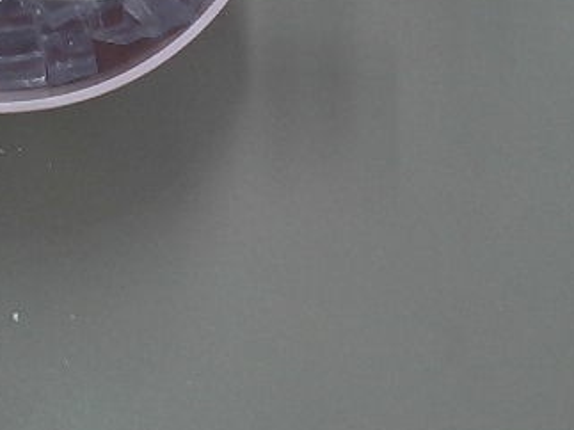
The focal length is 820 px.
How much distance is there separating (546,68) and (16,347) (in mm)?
282

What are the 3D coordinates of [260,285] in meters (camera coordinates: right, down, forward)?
(-0.013, 0.033, 0.383)

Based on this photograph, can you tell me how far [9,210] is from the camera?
0.357m

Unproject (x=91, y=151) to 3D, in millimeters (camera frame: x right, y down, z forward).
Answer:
(-88, -29, 365)

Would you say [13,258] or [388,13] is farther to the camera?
[388,13]

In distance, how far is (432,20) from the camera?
400mm

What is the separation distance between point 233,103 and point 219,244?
6.5 cm

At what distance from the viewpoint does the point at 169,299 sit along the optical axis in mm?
374

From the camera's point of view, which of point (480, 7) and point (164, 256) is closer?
point (164, 256)

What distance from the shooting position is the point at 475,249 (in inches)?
15.97

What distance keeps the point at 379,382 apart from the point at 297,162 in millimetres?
111

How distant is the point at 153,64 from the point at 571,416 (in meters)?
0.274

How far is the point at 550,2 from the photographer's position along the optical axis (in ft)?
1.354

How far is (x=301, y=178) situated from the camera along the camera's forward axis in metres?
0.387

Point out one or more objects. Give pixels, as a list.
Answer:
- pink ice bowl (63, 93)

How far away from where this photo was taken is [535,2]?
0.411 meters

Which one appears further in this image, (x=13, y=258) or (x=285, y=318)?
(x=285, y=318)

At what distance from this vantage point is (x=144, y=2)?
0.996ft
